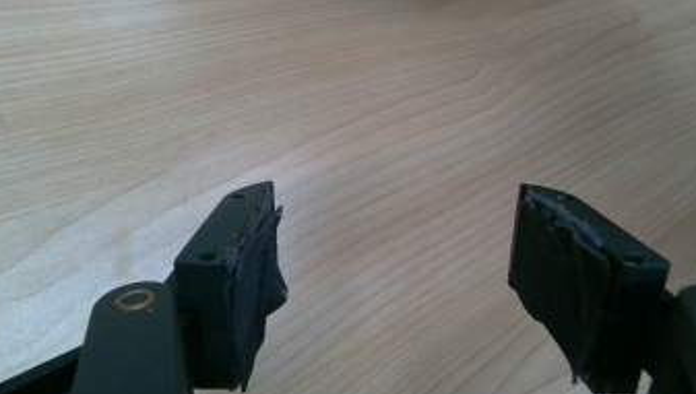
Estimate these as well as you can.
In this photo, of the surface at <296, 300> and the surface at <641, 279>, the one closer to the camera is the surface at <641, 279>.
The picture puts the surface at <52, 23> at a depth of 17.3 cm.
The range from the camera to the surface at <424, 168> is 19.8 cm.
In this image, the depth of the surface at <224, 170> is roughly 16.9 cm.
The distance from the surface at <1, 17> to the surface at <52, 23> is 1.6 cm.
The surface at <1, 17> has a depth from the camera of 16.8 cm.
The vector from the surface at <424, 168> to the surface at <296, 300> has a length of 8.2 cm.
